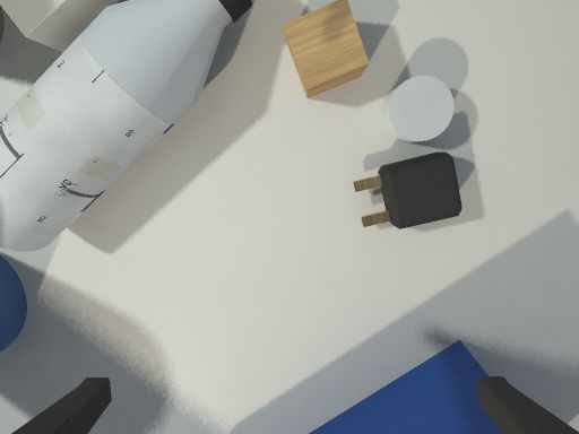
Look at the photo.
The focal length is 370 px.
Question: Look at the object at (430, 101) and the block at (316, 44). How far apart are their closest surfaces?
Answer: 2.0 cm

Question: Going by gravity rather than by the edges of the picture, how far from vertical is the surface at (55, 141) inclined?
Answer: 75 deg

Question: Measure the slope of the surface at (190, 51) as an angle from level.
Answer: 52 deg

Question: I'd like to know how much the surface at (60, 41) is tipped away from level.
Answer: 90 deg

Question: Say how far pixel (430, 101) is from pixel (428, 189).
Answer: 4.8 cm

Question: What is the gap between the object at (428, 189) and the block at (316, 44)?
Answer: 5.4 cm

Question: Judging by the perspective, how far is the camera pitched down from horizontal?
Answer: 80 deg

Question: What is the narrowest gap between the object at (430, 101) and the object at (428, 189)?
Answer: 0.9 cm

